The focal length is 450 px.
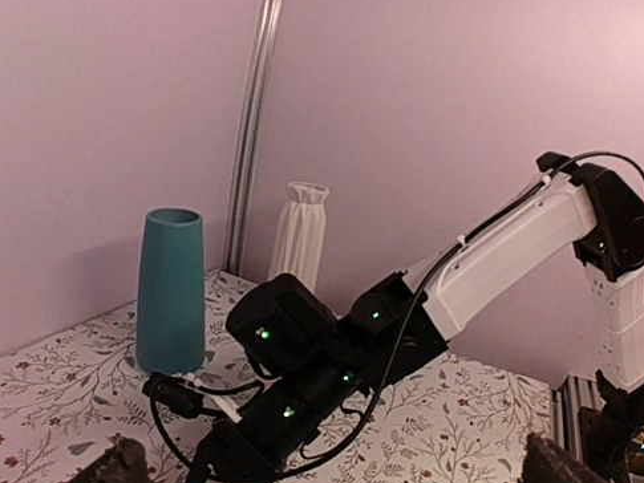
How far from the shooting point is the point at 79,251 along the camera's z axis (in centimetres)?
60.8

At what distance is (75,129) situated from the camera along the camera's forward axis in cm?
54.4

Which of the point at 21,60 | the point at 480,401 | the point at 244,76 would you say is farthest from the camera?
the point at 244,76

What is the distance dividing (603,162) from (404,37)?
1.353 ft

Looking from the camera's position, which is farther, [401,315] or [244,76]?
[244,76]

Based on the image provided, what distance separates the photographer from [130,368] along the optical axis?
0.56 m

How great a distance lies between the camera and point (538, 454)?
84 mm

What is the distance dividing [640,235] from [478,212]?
1.309 feet

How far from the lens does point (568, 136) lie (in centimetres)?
66.6

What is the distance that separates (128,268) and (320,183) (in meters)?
0.40

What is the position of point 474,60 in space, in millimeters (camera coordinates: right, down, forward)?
(262, -313, 708)

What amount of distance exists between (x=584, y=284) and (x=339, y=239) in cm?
47.1

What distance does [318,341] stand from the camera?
0.35 m

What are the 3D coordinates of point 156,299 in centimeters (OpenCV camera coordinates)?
(-20.5, 7.1, 53.0)

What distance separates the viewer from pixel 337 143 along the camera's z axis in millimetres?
846

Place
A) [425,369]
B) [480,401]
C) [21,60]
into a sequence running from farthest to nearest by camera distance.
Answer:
[425,369]
[480,401]
[21,60]

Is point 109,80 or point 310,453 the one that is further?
point 109,80

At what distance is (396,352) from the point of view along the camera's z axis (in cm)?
34.8

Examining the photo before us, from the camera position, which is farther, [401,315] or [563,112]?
[563,112]

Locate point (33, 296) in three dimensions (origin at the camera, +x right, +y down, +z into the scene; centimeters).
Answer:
(-40.6, 7.7, 54.6)

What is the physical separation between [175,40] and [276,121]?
0.940 ft

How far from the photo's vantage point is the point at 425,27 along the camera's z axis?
28.78 inches
